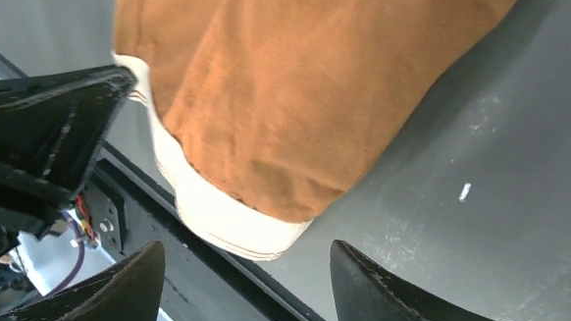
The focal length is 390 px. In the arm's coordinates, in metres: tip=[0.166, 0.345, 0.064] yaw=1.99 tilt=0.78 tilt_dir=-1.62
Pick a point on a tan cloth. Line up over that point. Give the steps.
Tan cloth: at (292, 64)
Where the gripper would land: (286, 220)
Gap right in the image ≈ 0.001 m
Gap up in the image ≈ 0.066 m
Image right, in the arm's axes = (cos(yaw), sin(yaw)) = (cos(1.99), sin(1.99)) = (-0.407, 0.913)
Image up, in the arm's axes = (-sin(yaw), cos(yaw)) = (-0.913, -0.407)
Move = gap right × image right + gap up × image up = 0.001 × (-0.407, 0.913) + 0.066 × (-0.913, -0.407) = (-0.061, -0.026) m
Target = tip + move = (0.166, 0.345) + (-0.061, -0.026) = (0.105, 0.319) m
Length of the move = √((-0.061)² + (-0.026)²) = 0.066 m
Lined up before the move (within 0.02 m)? 0.066 ≥ 0.02, so no
